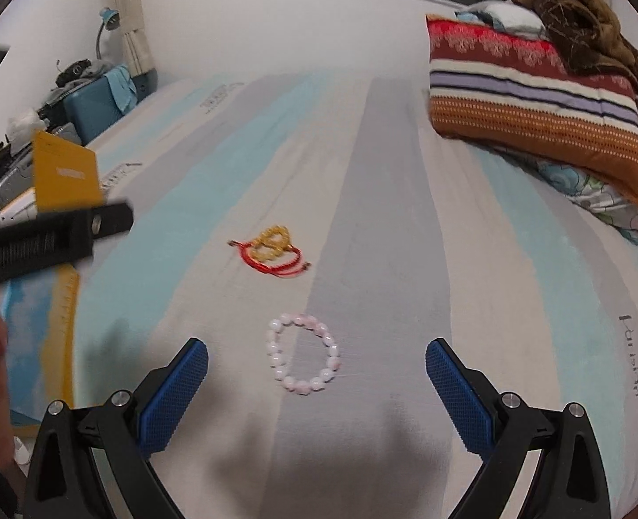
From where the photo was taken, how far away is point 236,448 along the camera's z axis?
170 millimetres

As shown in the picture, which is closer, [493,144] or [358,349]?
[358,349]

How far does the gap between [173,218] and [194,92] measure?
821mm

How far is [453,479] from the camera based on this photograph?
0.477 ft

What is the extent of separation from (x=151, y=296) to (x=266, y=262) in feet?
0.46

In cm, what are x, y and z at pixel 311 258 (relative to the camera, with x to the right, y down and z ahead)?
(-0.9, -0.1, 30.4)

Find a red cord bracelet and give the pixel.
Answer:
(277, 268)

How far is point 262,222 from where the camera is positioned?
0.35m

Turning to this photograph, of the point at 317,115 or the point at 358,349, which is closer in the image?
the point at 358,349

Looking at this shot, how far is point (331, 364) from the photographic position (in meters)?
0.22

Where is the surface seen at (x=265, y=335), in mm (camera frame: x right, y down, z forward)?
(-49, 69, 239)

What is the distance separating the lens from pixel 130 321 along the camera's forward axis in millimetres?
241

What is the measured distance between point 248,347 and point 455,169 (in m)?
0.49

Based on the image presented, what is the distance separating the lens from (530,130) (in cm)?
43.2

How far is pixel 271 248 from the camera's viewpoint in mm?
315

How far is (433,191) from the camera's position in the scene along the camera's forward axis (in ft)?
1.36

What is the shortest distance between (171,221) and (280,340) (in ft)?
0.83

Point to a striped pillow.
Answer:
[533, 108]

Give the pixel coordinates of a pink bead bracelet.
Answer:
[304, 355]

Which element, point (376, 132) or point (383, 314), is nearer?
point (383, 314)
